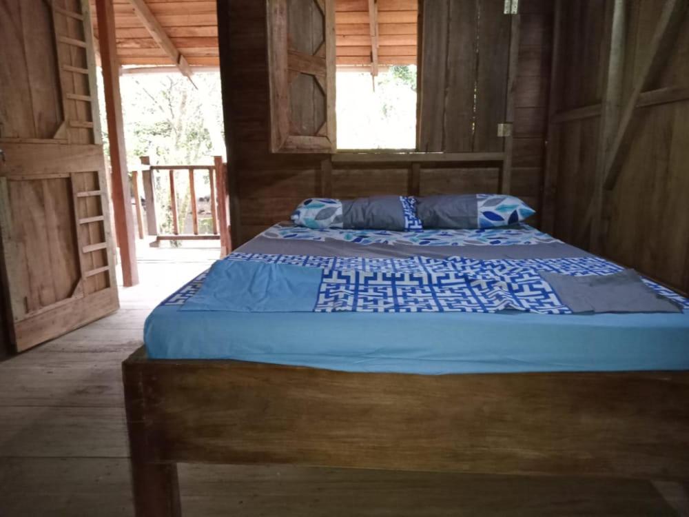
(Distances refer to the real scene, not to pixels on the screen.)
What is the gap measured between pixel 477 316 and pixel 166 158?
394 inches

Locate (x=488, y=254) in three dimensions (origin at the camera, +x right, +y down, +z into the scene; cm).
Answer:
(58, -2, 190)

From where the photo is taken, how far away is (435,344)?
116 centimetres

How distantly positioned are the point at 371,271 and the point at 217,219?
14.5 feet

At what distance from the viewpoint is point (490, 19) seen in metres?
2.96

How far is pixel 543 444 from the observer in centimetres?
118

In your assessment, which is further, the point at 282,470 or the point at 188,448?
the point at 282,470

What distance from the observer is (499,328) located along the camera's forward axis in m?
1.15

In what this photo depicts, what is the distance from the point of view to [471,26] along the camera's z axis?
9.73 feet

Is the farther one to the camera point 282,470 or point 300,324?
point 282,470

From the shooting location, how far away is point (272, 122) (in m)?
2.64

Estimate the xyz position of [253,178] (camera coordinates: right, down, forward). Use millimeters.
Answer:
(-637, -564, 3299)

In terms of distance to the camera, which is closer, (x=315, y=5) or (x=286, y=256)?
(x=286, y=256)

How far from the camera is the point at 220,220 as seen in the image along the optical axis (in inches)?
193

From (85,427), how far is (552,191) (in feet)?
9.69

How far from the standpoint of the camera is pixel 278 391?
3.95 ft

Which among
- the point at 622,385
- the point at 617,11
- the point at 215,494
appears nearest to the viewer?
the point at 622,385

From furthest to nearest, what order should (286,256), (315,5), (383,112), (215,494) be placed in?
(383,112) > (315,5) > (286,256) > (215,494)

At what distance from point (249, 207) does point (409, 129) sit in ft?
24.1

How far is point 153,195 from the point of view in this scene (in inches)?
213

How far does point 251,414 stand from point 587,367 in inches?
33.6

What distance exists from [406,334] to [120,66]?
5729 millimetres

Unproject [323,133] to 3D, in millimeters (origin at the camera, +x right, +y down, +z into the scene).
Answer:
(-133, -789, 2961)
